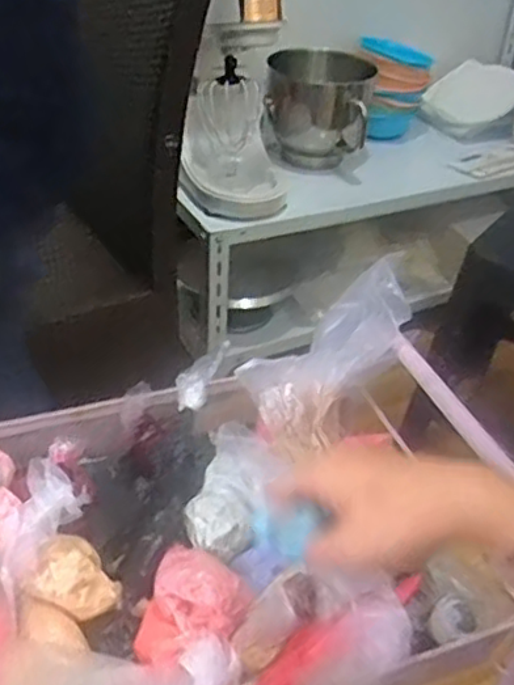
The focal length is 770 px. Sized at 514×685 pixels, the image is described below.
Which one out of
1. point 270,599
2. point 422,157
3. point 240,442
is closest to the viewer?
point 270,599

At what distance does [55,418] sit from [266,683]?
0.25 m

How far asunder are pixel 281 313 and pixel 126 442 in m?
1.16

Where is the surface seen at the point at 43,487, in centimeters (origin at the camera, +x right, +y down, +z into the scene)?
(-14.1, 9.6, 51.4)

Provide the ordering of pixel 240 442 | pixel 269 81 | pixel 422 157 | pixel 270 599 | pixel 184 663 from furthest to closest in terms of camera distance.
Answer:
pixel 422 157 → pixel 269 81 → pixel 240 442 → pixel 270 599 → pixel 184 663

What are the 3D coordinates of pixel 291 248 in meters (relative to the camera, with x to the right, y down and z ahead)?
(0.078, -0.211, 1.716)

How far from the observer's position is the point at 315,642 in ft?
1.51

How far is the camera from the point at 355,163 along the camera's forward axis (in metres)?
1.62

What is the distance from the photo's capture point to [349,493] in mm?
388

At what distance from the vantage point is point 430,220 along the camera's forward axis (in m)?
1.80

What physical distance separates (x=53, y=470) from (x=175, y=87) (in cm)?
67.5

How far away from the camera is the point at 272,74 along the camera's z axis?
4.927 ft

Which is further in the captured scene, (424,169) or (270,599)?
(424,169)

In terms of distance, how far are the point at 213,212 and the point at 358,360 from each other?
0.93m

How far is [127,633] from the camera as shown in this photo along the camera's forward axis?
0.50 m

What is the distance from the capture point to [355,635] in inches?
17.87

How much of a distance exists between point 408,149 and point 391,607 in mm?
1425

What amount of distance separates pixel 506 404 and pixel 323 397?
1.28 metres

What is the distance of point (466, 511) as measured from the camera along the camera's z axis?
368 millimetres

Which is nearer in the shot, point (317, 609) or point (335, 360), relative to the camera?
point (317, 609)

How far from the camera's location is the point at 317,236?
5.665 ft

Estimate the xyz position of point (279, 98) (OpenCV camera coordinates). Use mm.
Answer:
(46, -483, 1503)

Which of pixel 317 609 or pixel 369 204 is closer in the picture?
pixel 317 609
